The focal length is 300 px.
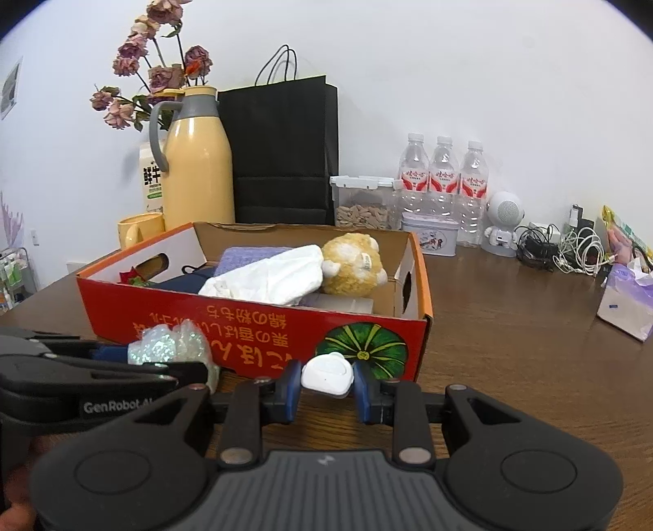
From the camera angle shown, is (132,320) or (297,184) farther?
(297,184)

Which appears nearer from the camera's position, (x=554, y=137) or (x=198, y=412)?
(x=198, y=412)

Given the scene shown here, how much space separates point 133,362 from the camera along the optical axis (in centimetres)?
16.4

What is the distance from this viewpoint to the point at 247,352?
0.683 ft

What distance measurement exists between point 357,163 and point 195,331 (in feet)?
1.792

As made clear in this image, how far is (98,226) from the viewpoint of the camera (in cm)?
86.3

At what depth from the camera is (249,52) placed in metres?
0.537

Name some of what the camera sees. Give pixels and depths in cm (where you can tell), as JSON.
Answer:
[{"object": "small white plastic case", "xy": [327, 374], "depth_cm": 13.5}, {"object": "red cardboard box", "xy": [261, 327], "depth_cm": 19.4}, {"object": "plush toy", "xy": [353, 266], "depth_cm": 23.3}, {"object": "black paper bag", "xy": [282, 151], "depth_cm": 53.4}, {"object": "tissue pack", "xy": [625, 302]}]

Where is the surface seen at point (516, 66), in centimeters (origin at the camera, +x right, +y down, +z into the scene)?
(41.3, -49.9, 42.1)

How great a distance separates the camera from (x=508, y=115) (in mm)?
481

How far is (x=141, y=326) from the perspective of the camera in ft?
0.744

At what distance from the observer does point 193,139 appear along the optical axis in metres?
0.430

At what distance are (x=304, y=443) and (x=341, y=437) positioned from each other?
0.024m

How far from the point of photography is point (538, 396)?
0.195m

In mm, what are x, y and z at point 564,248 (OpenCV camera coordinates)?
(508, -100, 499)

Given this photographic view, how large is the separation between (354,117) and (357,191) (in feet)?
0.682

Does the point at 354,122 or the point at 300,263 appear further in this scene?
the point at 354,122

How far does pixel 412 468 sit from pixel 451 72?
0.702 m
